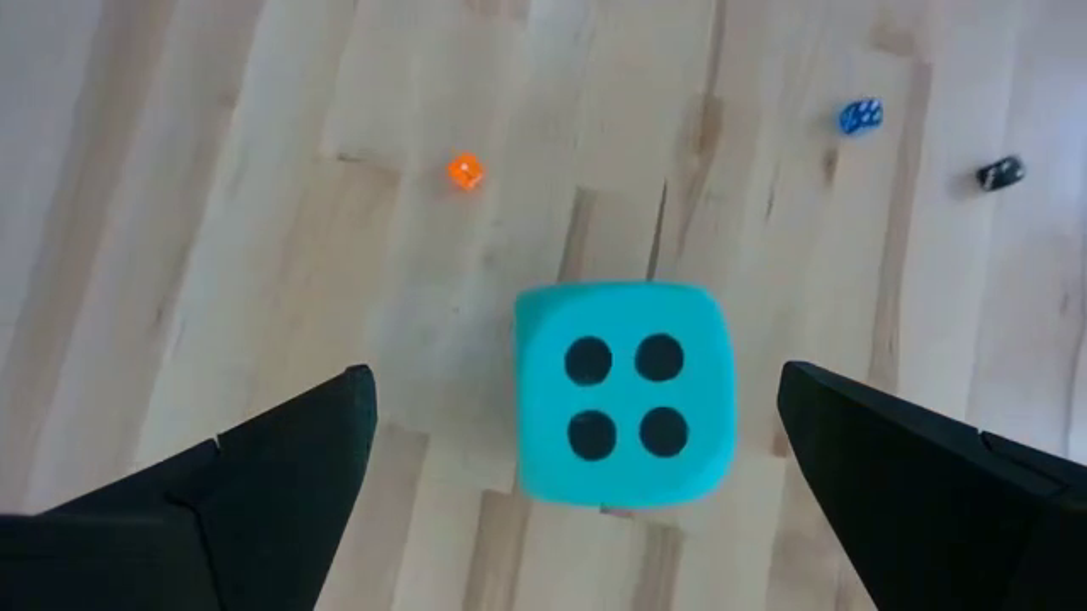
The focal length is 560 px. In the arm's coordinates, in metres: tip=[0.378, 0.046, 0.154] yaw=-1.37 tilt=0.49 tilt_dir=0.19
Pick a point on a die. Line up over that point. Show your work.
Die: at (624, 348)
Where the gripper would land: (571, 389)
Gap right in the picture: about 0.019 m
Gap up in the picture: about 0.013 m
Picture right, in the arm's axes = (cos(yaw), sin(yaw)) = (cos(-1.37), sin(-1.37)) = (0.199, -0.980)
Picture up, in the arm's axes = (-sin(yaw), cos(yaw)) = (0.980, 0.199)
Move = gap right * picture right + gap up * picture up = 0.019 * (0.199, -0.980) + 0.013 * (0.980, 0.199) = (0.017, -0.016) m
New position = tip + move = (0.378, 0.046) + (0.017, -0.016) = (0.395, 0.030) m
Length of the move = sqrt(0.017^2 + (-0.016)^2) = 0.023 m
Lined up to begin with (within 0.02 m)? 0.023 >= 0.02, so no
